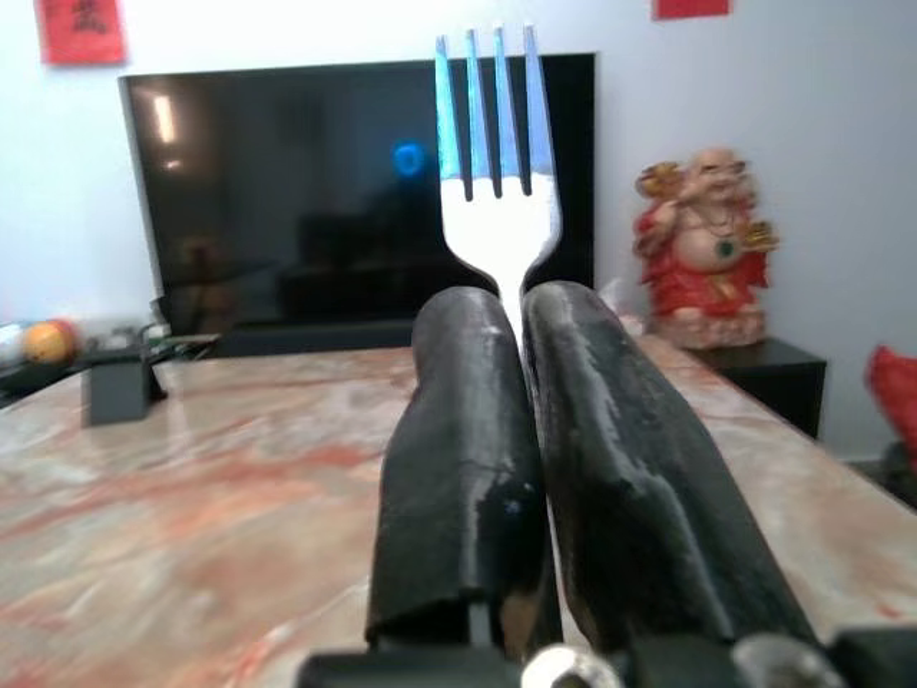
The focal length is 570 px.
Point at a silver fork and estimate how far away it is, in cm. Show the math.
Location: (505, 235)
Edges: (441, 195), (554, 184)
Apparent span = √((554 - 441)² + (195 - 184)²) = 114 px
Real span ≈ 2.3 cm
Distance from the camera = focal length · real span / apparent span = 570 · 2.3 / 114 = 11.5 cm
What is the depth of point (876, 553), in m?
0.348
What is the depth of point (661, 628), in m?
0.064
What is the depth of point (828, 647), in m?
0.063
